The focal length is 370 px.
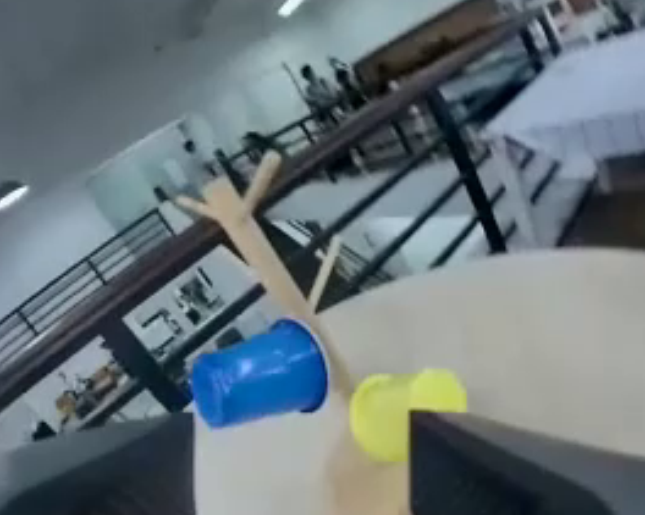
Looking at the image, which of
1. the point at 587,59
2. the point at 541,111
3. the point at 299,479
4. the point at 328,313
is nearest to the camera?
the point at 299,479

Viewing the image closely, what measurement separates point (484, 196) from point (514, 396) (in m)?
1.18

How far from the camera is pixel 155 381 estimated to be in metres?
0.83

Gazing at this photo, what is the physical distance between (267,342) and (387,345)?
0.32 meters

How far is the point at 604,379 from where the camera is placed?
319mm

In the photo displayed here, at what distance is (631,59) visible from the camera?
977 millimetres

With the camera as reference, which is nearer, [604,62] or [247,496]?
[247,496]

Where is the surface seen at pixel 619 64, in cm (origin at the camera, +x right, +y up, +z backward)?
(104.3, 65.5, -99.5)

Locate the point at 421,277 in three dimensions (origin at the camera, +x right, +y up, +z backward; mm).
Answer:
(177, -36, -652)

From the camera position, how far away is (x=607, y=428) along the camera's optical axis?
28.0 centimetres

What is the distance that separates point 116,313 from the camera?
772mm

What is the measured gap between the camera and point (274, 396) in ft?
0.80

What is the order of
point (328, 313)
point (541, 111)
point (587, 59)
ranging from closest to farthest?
1. point (328, 313)
2. point (541, 111)
3. point (587, 59)

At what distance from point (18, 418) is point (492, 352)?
24.437 ft

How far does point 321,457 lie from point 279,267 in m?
0.28

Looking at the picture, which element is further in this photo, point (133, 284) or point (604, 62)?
point (604, 62)

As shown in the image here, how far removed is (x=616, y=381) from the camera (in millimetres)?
309

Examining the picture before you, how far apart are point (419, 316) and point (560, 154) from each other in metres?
0.69

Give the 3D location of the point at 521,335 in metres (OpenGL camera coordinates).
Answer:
(0.247, -0.099, -0.427)

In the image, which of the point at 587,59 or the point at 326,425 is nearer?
the point at 326,425

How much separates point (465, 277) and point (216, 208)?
18.14 inches

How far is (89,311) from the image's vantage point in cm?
74.6

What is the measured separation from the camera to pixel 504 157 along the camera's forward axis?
1055 mm
